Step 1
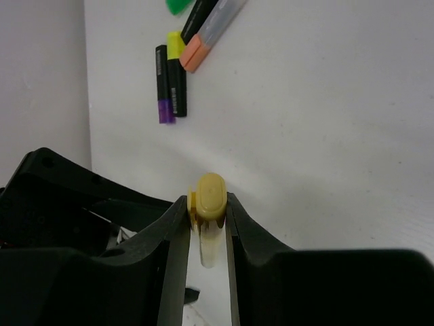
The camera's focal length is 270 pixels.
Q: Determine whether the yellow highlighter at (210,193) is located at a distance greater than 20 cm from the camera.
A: No.
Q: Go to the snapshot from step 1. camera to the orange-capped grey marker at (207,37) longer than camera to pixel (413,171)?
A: Yes.
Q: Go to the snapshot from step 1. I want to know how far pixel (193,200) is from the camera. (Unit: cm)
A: 12.7 cm.
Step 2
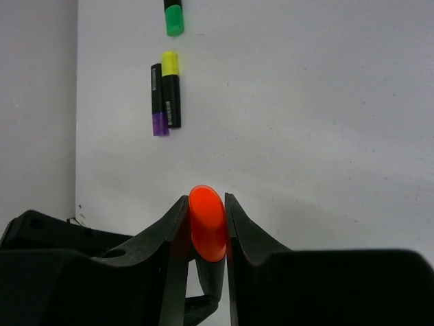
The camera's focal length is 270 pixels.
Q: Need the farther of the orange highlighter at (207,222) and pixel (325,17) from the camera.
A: Pixel (325,17).
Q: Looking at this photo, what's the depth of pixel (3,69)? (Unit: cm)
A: 55.1 cm.
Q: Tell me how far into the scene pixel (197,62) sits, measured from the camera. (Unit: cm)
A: 35.2 cm.
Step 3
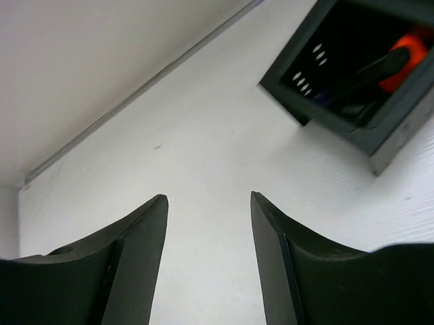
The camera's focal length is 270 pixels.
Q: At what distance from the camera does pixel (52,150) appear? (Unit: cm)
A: 63.6 cm.
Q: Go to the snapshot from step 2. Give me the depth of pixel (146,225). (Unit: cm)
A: 46.7 cm.
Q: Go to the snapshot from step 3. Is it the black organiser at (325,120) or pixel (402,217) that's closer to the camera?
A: The black organiser at (325,120).
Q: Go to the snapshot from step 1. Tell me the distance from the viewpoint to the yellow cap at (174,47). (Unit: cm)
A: 33.1 cm.
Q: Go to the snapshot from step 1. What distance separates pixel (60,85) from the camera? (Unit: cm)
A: 60.3 cm.
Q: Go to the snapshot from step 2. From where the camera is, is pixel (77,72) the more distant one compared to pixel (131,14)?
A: Yes.
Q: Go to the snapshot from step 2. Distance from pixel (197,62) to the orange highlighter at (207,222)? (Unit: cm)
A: 27.5 cm.
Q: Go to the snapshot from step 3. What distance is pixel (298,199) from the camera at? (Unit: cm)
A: 32.1 cm.
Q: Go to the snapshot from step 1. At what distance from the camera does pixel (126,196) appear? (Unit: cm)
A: 18.9 cm.
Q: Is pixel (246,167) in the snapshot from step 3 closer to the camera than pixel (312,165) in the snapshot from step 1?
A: No.
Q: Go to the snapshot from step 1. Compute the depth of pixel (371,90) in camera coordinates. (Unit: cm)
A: 19.3 cm.
